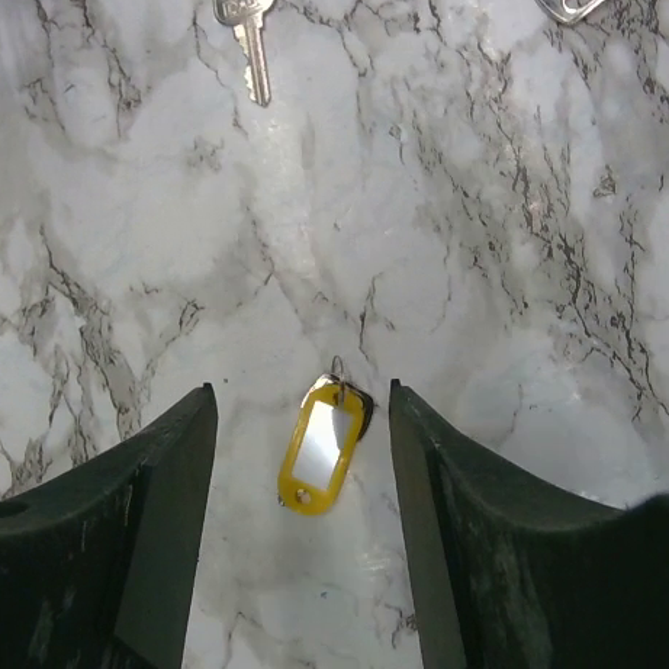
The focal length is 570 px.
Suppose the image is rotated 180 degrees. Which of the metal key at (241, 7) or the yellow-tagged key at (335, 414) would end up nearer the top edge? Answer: the yellow-tagged key
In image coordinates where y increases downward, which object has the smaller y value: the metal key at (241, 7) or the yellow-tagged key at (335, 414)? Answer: the metal key
